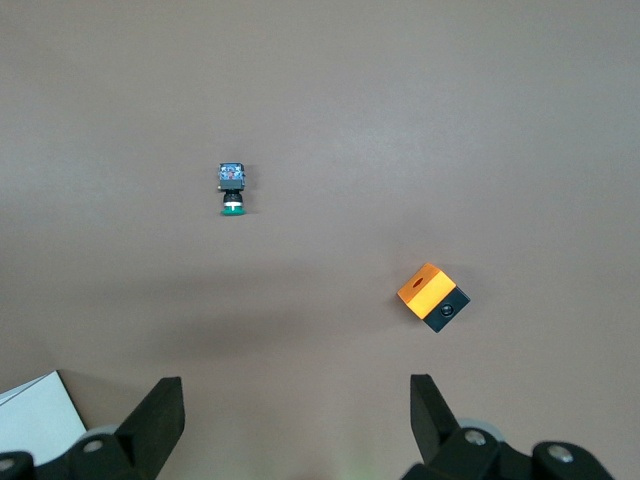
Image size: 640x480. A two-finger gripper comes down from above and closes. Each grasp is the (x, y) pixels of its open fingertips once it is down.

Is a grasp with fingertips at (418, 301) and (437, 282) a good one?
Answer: No

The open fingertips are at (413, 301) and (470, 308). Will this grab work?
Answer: No

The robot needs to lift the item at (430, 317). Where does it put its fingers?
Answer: [[410, 312], [445, 271]]

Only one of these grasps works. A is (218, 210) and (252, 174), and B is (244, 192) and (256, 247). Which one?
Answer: A

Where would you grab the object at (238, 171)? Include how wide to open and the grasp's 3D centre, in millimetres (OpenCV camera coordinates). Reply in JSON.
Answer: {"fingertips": [[216, 189], [252, 189]], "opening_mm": 57, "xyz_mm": [-139, -82, 613]}

